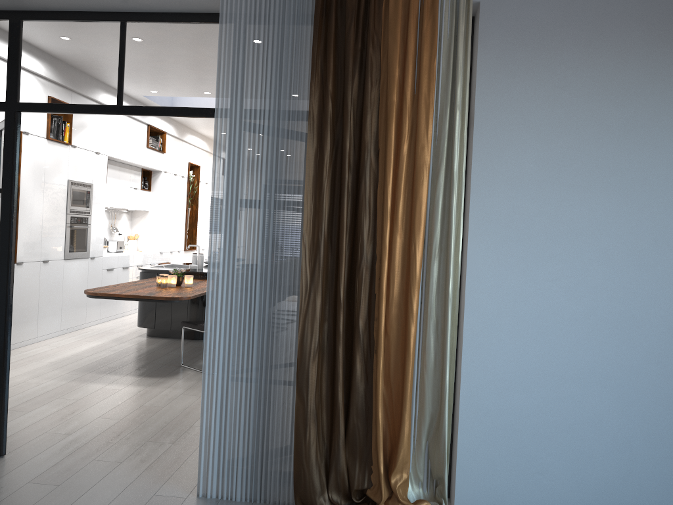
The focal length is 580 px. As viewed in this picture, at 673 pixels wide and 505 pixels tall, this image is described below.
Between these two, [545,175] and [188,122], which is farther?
[188,122]

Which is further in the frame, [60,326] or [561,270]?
[60,326]

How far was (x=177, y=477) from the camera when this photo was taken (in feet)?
11.0

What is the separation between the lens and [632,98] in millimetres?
2972

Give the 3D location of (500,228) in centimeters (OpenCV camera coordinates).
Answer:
(85, -5, 304)

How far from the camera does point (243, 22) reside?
3.13 meters

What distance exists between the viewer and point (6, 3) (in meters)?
3.41

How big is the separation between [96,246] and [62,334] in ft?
4.35

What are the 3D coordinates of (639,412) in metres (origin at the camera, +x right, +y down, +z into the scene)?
(1.54, 0.89, 2.97)

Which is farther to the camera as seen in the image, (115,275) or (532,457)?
(115,275)

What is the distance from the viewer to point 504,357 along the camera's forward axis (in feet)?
9.97

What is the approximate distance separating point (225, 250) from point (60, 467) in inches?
65.2

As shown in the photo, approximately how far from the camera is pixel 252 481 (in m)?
3.13

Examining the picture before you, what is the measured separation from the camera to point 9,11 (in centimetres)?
352

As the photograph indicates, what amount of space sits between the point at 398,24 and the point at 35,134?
5.21 metres

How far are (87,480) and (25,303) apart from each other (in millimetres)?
3988

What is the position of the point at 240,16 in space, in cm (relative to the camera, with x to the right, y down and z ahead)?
(-52, -119, 314)

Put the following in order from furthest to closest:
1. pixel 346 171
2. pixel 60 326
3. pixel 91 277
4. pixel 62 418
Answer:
pixel 91 277 > pixel 60 326 > pixel 62 418 > pixel 346 171

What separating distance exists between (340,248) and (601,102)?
1.53 meters

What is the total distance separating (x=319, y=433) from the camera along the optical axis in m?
2.94

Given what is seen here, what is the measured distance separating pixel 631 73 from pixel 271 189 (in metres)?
1.95

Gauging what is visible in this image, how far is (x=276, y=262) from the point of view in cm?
312

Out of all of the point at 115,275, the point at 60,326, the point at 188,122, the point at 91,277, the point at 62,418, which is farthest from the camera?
the point at 188,122
